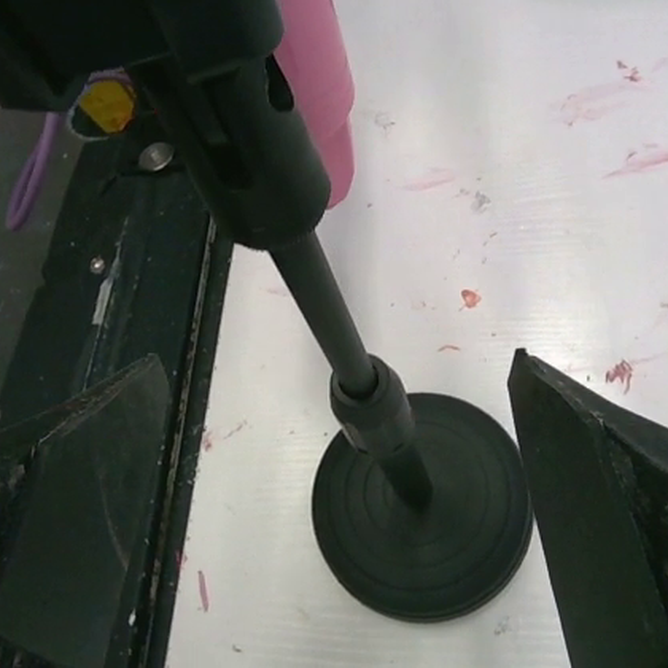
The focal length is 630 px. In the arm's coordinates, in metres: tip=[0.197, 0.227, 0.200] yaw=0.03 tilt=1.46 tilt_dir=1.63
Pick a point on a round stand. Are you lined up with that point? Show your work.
Round stand: pixel (427, 565)
Going straight down, the gripper lands at: (336, 372)
Gap right in the image ≈ 0.002 m
Gap up in the image ≈ -0.013 m
Image right, in the arm's axes = (cos(yaw), sin(yaw)) = (cos(0.03), sin(0.03)) = (1.000, 0.030)
Image up, in the arm's axes = (-sin(yaw), cos(yaw)) = (-0.030, 1.000)
Move = gap right × image right + gap up × image up = 0.002 × (1.000, 0.030) + (-0.013) × (-0.030, 1.000) = (0.002, -0.013) m
Goal = tip + move = (0.197, 0.227) + (0.002, -0.013) = (0.199, 0.214) m
Length of the move = √(0.002² + (-0.013)²) = 0.013 m
Lined up (within 0.02 m)? 0.013 < 0.02, so yes
